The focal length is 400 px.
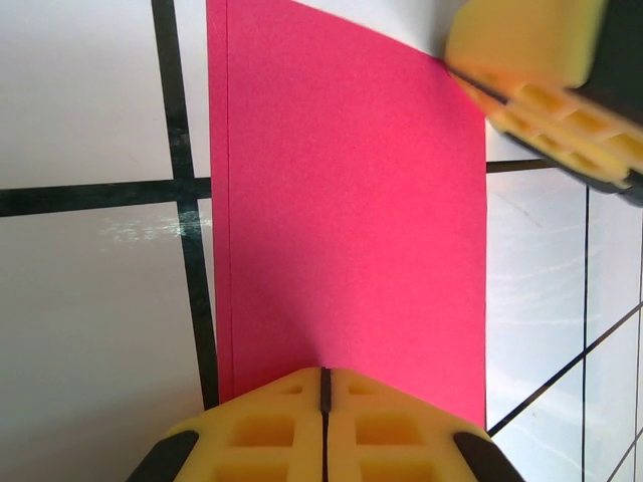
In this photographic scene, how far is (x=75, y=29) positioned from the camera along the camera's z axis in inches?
2.40

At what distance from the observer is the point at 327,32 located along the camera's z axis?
0.09m

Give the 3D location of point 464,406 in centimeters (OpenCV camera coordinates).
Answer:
(5.1, 5.7, 13.8)

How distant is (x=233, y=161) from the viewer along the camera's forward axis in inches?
3.10

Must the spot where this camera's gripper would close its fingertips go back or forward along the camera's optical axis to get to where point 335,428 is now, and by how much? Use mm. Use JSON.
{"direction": "back", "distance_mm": 29}

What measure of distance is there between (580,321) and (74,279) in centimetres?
22.3

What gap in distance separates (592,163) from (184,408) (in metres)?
0.12

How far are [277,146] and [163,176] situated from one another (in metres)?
0.03

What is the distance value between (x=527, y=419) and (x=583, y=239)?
0.09 metres

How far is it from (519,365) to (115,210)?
161 mm

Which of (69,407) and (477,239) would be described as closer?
(69,407)

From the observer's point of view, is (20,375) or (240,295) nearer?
(20,375)

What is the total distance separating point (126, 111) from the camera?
0.07 m

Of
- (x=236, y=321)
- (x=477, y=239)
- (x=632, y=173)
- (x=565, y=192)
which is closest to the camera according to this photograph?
(x=236, y=321)

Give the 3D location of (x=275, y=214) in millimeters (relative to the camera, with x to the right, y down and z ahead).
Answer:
(-9, -6, 86)

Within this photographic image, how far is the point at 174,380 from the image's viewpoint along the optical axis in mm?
74

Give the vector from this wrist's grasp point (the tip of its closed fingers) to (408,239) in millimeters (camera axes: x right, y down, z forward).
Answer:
(24, -35, 20)

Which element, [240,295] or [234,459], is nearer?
[234,459]

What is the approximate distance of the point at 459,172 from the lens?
126 mm

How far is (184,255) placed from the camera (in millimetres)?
74

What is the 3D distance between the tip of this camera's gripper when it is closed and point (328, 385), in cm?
1.4

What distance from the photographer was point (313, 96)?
0.09m

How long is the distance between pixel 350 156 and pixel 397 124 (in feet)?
0.07

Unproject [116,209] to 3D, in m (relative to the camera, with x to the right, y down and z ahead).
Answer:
(-0.034, -0.006, 0.066)

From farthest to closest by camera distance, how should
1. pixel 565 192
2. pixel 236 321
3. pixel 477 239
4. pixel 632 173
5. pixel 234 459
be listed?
pixel 565 192, pixel 477 239, pixel 632 173, pixel 236 321, pixel 234 459

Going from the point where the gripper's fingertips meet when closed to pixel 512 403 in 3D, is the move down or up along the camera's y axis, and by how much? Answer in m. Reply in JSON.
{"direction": "down", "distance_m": 0.031}

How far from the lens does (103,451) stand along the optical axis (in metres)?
0.07
